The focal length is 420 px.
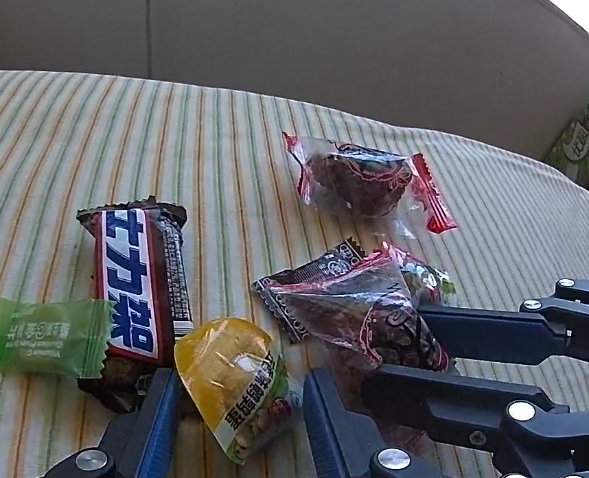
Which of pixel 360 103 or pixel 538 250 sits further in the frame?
pixel 360 103

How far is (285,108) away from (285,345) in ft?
0.561

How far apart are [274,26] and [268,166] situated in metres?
0.427

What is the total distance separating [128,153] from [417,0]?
0.565m

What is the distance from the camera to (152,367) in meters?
0.110

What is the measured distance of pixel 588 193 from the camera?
373 mm

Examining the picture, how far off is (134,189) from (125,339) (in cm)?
8.4

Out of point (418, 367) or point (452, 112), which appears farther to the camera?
point (452, 112)

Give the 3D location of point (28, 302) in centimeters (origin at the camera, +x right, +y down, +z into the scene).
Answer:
(-8.9, 2.0, 12.1)

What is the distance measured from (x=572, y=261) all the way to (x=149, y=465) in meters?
0.316

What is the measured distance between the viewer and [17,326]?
11.0 cm

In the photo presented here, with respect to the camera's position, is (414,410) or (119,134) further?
(119,134)

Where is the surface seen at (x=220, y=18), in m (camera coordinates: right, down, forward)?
(-0.093, -0.307, 0.522)

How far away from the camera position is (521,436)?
0.262 feet

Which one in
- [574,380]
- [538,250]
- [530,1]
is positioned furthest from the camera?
[530,1]

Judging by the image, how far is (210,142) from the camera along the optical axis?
21.4 centimetres

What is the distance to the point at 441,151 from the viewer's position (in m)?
0.300

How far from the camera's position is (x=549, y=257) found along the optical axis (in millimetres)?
259

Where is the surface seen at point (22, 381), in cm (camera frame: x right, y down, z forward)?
(-8.1, 4.2, 10.3)

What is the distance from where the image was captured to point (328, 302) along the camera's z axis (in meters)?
0.137

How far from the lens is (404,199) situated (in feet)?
0.696

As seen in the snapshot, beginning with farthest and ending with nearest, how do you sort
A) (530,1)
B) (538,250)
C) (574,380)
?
(530,1), (538,250), (574,380)
